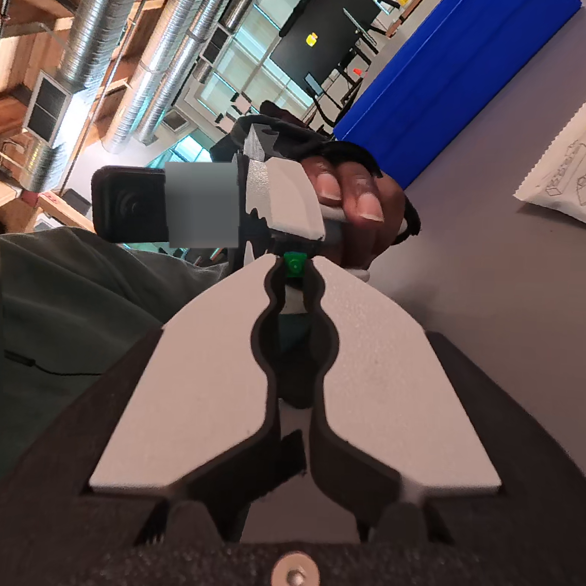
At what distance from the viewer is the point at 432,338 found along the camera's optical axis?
9.3 cm

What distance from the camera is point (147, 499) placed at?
63 mm

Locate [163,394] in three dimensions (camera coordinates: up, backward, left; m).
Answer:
(-0.019, -0.079, 0.025)

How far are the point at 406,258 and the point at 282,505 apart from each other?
23.4 cm

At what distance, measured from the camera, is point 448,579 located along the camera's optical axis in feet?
0.163

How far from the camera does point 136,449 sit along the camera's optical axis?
0.069 m

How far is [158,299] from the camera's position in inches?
17.73

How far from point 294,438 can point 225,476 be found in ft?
0.932

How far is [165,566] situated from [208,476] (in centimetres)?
1.5

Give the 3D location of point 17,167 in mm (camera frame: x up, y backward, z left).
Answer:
(1376, -4598, 3051)

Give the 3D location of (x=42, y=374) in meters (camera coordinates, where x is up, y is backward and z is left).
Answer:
(-0.064, -0.322, 0.194)

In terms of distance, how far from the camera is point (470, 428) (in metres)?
0.072

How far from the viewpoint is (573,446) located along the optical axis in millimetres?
159

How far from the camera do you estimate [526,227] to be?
0.271 meters

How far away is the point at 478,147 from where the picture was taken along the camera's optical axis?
418mm
